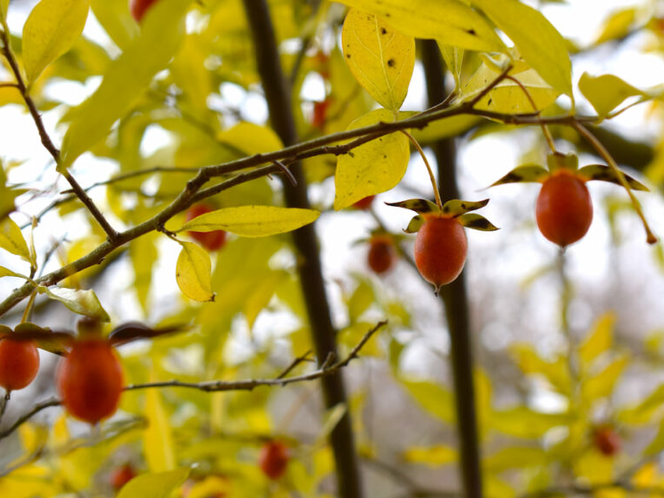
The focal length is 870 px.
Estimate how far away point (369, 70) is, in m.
0.234
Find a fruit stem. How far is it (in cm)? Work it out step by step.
Position in the image: (618, 175)
Edges: (576, 121), (658, 241)
Apparent size = sqrt((658 - 576)**2 + (241 - 121)**2) = 145 px
Actual size ~ 3.7 cm
Depth = focal length * actual size / apparent size = 870 * 3.7 / 145 = 22.2 cm
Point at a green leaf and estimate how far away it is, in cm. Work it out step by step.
Position in the image: (252, 220)
Edges: (177, 230), (319, 214)
Apparent size = sqrt((319 - 177)**2 + (230 - 214)**2) = 143 px
Actual size ~ 3.8 cm
Depth = focal length * actual size / apparent size = 870 * 3.8 / 143 = 23.1 cm
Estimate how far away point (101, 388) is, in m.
0.221
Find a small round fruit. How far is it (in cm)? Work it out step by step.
Position in the image: (91, 380)
Edges: (90, 423), (92, 339)
Apparent size = sqrt((92 - 90)**2 + (423 - 339)**2) = 84 px
Actual size ~ 2.1 cm
Depth = focal length * actual size / apparent size = 870 * 2.1 / 84 = 21.8 cm
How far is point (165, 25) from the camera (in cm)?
17.9
